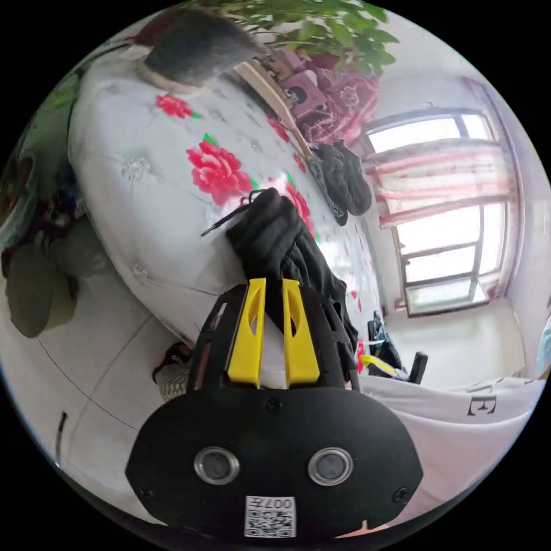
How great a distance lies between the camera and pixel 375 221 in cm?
172.4

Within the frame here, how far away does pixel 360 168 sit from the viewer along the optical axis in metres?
0.544

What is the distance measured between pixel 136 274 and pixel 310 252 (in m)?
0.266

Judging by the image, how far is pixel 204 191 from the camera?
18.6cm

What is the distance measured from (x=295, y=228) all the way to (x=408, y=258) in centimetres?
259.4

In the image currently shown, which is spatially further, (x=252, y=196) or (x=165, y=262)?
(x=252, y=196)

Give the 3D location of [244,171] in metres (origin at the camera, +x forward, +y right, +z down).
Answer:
(0.261, -0.062, -0.204)

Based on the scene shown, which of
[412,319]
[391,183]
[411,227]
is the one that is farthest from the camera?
[412,319]

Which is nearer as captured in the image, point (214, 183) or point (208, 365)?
point (208, 365)

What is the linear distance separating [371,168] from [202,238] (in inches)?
76.65

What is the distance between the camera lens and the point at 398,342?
81.07 inches

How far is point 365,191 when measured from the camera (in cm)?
62.1

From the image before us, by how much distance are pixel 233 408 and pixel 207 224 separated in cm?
19.6

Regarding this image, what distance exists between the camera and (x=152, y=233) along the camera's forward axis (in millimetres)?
135

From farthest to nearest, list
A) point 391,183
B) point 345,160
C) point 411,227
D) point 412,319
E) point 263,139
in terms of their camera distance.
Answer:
point 412,319
point 411,227
point 391,183
point 345,160
point 263,139

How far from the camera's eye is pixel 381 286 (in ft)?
7.314

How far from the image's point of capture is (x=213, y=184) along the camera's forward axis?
200 millimetres

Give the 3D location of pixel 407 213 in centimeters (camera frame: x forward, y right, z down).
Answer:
(136.7, 145.2, -75.5)

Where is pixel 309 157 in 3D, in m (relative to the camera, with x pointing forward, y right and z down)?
(0.541, 0.129, -0.501)

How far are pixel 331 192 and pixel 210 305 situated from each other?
2.264ft

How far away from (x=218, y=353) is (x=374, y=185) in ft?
6.780

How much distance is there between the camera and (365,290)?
43.16 inches

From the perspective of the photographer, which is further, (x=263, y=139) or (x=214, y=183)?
(x=263, y=139)
